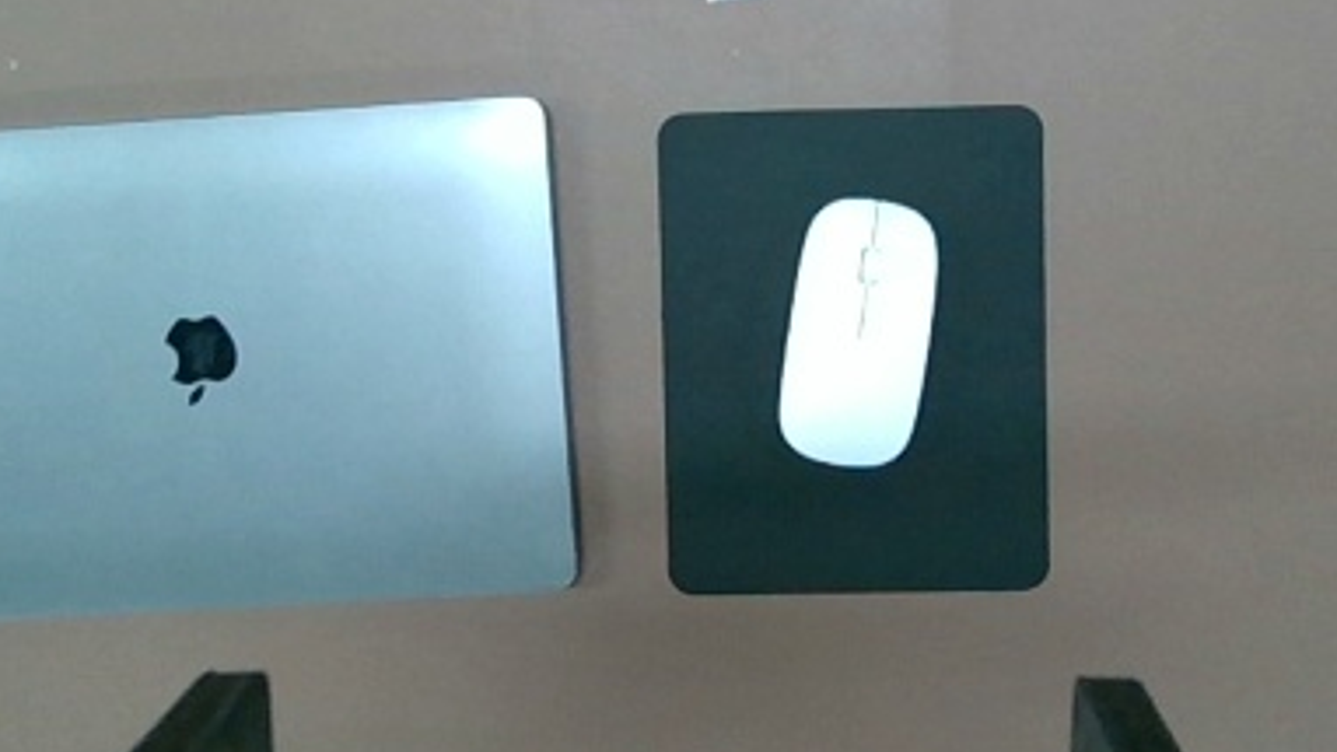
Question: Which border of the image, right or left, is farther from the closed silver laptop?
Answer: Right.

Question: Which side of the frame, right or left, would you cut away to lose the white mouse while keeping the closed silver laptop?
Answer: Right.

